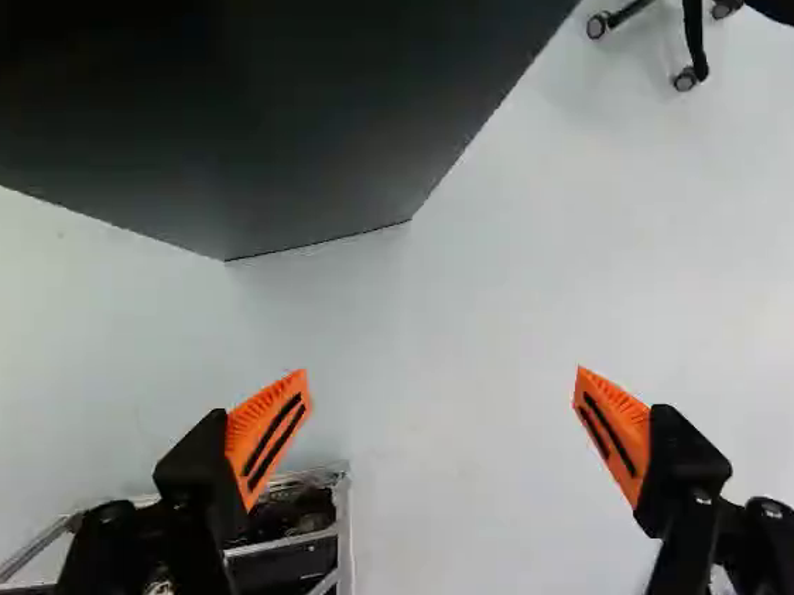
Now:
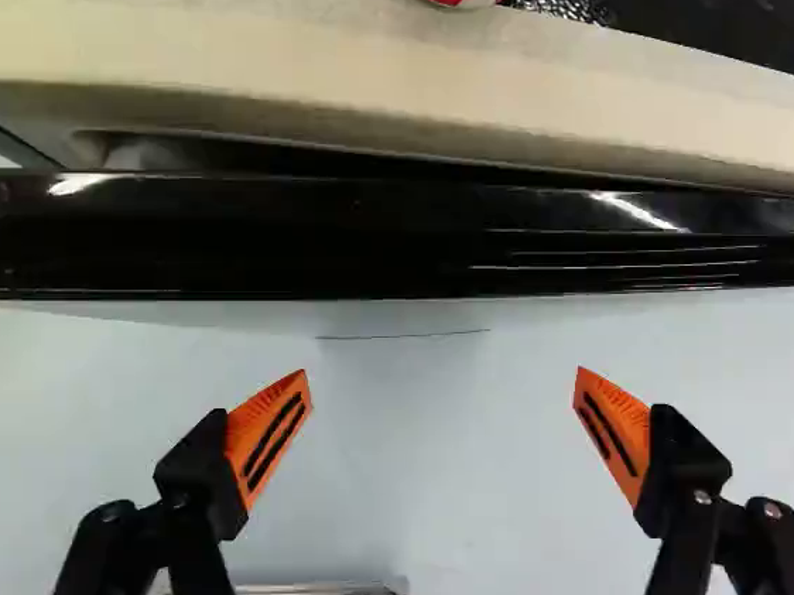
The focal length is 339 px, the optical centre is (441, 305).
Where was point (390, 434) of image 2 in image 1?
[315, 332]
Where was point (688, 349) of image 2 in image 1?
[611, 229]
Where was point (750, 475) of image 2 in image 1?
[671, 342]
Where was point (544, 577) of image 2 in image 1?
[483, 447]
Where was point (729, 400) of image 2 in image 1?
[651, 275]
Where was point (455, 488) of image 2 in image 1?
[389, 377]
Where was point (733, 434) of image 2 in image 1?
[655, 306]
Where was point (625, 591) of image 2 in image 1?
[559, 452]
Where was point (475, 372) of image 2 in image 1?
[398, 264]
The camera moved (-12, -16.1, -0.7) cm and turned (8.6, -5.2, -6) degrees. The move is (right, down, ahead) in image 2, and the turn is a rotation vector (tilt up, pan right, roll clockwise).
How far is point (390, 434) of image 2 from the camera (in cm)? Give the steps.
Match in image 1: (315, 332)
Lens distortion: small
Without the rotation = (315, 332) rotated by (-8.6, 5.2, 6) degrees = (342, 371)
Parallax in y = 371 − 434 = -63 px
Pixels from centre = 371 − 305 = 66 px
Depth = (focal length × move down − pixels from centre × move ahead) ÷ parallax = (339 × (-16.1) − 66 × (-0.7)) ÷ (-63) = (-5457.9 − (-46.2)) ÷ (-63) = -5411.7 ÷ (-63) = 85.9 cm
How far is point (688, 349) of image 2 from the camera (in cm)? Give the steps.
Match in image 1: (611, 229)
Lens distortion: small
Without the rotation = (611, 229) rotated by (-8.6, 5.2, 6) degrees = (652, 299)
Parallax in y = 299 − 349 = -50 px
Pixels from centre = 299 − 305 = -6 px
Depth = (focal length × move down − pixels from centre × move ahead) ÷ parallax = (339 × (-16.1) − (-6) × (-0.7)) ÷ (-50) = (-5457.9 − 4.2) ÷ (-50) = -5462.1 ÷ (-50) = 109.2 cm
